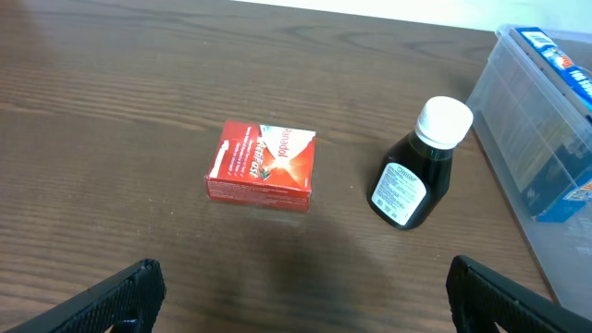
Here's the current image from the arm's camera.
<question>Figure out the three-component gripper-frame offset to the white cap.</question>
<answer>Right: 0.090 m; up: 0.017 m; forward: 0.106 m.</answer>
<question>Is my end effector aligned on the red box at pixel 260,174 inside 0.03 m?</question>
<answer>Nope.</answer>
<question>whats the distance to the container at pixel 531,124 from the gripper fingers</question>
<answer>Approx. 0.298 m.</answer>
<question>Is the red box still farther away than 0.07 m along the line the tool tip is pointing?</question>
<answer>Yep.</answer>
